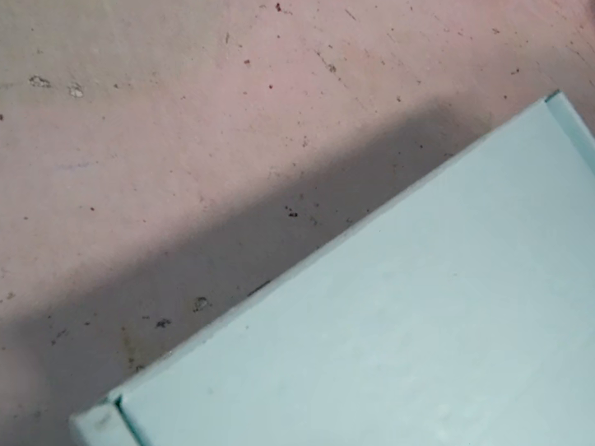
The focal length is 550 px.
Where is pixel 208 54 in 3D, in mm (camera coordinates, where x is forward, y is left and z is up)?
(180, 28, 48)

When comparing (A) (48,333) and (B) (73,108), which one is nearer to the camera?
(A) (48,333)

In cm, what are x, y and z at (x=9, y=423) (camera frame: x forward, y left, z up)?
(11.8, 6.4, -4.2)

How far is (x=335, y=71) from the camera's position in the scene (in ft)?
0.66

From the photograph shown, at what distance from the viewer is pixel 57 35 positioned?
0.531 ft

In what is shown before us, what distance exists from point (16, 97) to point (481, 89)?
16.9cm

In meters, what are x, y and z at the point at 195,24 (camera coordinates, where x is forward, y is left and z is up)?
(0.183, 0.033, 0.058)

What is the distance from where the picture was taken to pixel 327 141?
7.31 inches

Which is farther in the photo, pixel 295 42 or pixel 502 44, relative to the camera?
pixel 502 44

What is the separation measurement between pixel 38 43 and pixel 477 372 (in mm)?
142

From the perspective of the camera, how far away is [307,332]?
0.11 metres

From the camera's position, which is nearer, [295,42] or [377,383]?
[377,383]

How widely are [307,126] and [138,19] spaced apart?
0.197 ft

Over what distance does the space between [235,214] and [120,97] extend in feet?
0.15

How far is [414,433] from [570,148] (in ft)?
0.34

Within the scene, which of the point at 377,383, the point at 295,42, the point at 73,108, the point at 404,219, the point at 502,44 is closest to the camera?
the point at 377,383

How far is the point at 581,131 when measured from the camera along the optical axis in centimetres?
17.0

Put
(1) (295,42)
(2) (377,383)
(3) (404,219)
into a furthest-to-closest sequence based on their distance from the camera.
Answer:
1. (1) (295,42)
2. (3) (404,219)
3. (2) (377,383)

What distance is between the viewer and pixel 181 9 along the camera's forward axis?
18.3 centimetres

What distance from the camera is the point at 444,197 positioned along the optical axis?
140mm

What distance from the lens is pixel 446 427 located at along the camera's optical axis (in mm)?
112

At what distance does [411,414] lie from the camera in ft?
0.36

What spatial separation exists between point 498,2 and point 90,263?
0.21 metres
